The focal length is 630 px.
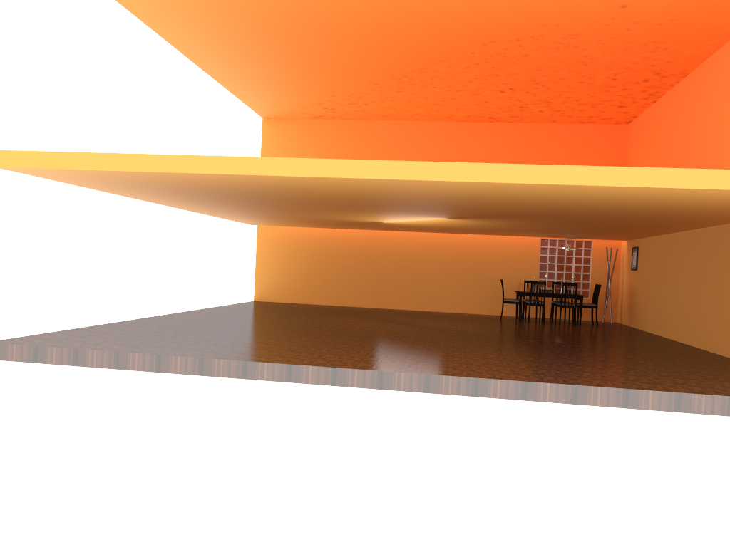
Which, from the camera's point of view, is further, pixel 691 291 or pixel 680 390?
pixel 691 291

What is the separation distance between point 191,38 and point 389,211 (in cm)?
398

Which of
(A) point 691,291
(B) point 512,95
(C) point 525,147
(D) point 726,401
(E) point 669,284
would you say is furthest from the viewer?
(C) point 525,147

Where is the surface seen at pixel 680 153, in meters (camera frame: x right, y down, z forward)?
(5.05, -1.92, 10.12)

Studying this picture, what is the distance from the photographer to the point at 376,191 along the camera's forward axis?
6632mm

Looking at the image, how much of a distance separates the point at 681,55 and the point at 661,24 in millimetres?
1315

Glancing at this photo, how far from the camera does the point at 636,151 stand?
12.7 meters

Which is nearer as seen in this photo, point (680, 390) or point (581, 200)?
point (680, 390)

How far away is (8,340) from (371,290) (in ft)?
28.2

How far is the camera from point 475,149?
45.3 ft

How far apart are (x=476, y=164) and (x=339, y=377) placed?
2.26 meters

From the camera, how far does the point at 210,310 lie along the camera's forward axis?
441 inches

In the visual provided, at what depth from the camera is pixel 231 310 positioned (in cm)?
1158

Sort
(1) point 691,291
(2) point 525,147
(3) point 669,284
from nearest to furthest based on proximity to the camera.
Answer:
(1) point 691,291 → (3) point 669,284 → (2) point 525,147

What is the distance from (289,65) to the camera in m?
10.5

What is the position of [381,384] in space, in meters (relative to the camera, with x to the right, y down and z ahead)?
(0.15, 1.00, 5.65)

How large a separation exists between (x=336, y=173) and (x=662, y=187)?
2790 millimetres

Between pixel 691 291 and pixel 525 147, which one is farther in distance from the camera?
pixel 525 147

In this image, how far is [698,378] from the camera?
614cm

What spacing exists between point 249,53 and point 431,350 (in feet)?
18.9

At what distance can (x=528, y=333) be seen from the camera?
990 centimetres

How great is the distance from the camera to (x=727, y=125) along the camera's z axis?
8395 millimetres

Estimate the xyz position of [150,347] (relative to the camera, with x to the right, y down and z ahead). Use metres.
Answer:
(-2.15, 0.75, 6.36)
